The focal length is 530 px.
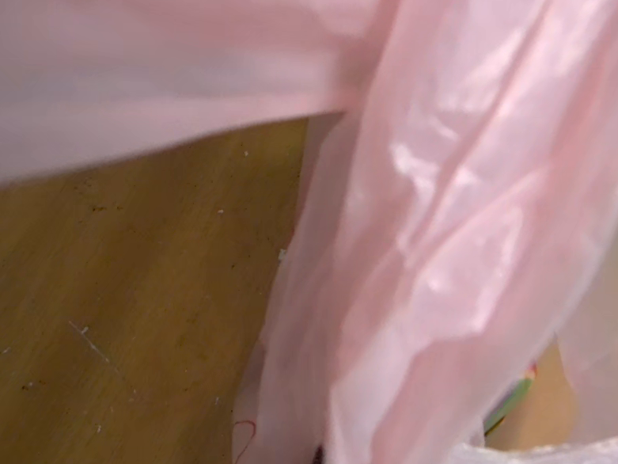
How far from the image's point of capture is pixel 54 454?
363 mm

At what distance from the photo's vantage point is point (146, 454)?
35.4cm

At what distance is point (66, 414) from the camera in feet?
1.211

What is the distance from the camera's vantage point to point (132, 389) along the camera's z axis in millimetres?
368

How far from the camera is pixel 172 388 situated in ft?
1.192

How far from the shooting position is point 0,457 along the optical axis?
36.8 centimetres
